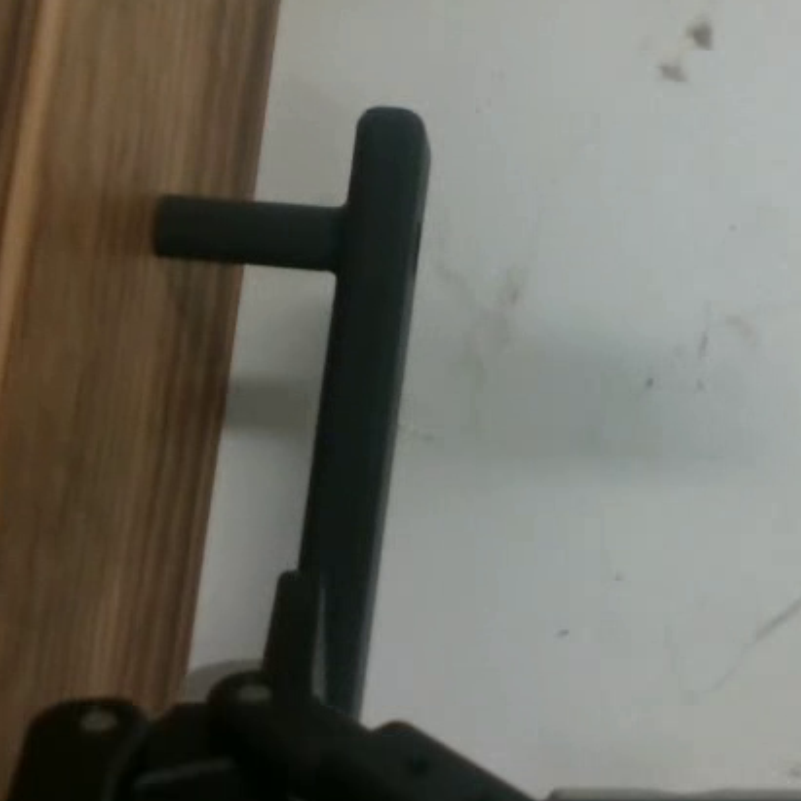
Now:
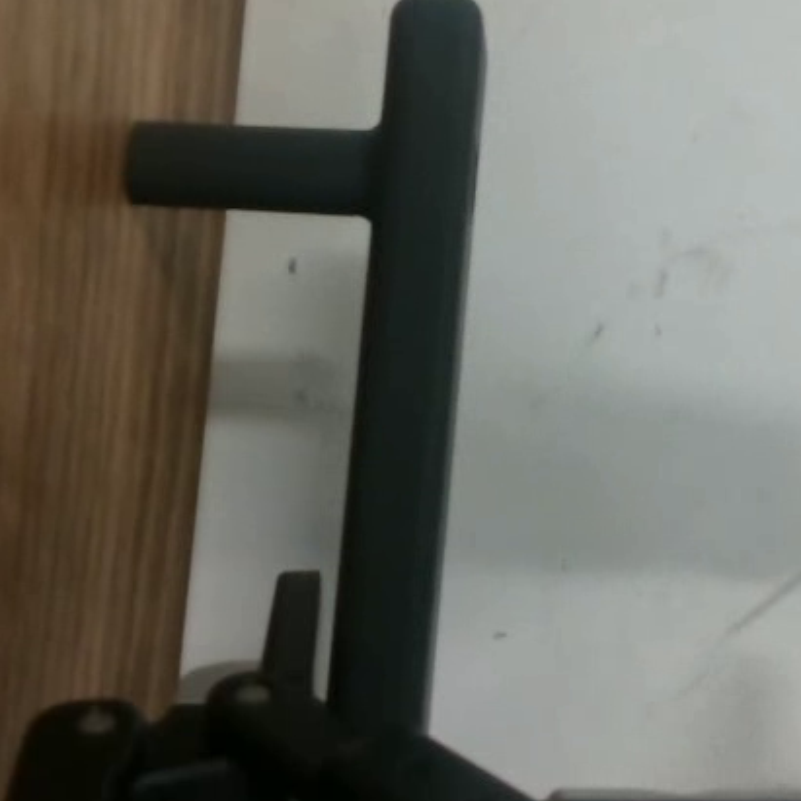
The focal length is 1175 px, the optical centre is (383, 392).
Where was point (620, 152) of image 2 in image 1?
[670, 237]
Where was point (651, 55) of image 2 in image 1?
[697, 159]
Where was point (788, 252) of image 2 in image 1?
out of view
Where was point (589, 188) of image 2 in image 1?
[644, 265]
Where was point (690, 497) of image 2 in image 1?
[724, 523]
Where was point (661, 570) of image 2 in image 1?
[699, 582]
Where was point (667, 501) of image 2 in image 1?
[705, 526]
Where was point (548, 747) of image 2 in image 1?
[601, 728]
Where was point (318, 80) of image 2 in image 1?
hidden
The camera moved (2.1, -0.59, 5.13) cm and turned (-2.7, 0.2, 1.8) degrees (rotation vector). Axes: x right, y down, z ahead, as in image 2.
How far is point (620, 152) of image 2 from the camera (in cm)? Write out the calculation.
In image 1: (670, 237)
Lens distortion: small
Corrected for the turn = (670, 237) rotated by (2.7, -0.2, -1.8) degrees = (662, 171)
Shift in x = 662 − 620 = 42 px
Pixels from centre = 662 − 383 = 279 px
Depth = (focal length × move right − pixels from centre × move ahead) / shift = (1175 × 2.1 − 279 × 5.13) / 42 = (2467.5 − 1431.27) / 42 = 1036.23 / 42 = 24.7 cm
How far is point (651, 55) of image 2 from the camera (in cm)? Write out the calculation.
In image 1: (697, 159)
Lens distortion: small
Corrected for the turn = (697, 159) rotated by (2.7, -0.2, -1.8) degrees = (688, 91)
Shift in x = 688 − 651 = 37 px
Pixels from centre = 688 − 383 = 305 px
Depth = (focal length × move right − pixels from centre × move ahead) / shift = (1175 × 2.1 − 305 × 5.13) / 37 = (2467.5 − 1564.65) / 37 = 902.85 / 37 = 24.4 cm
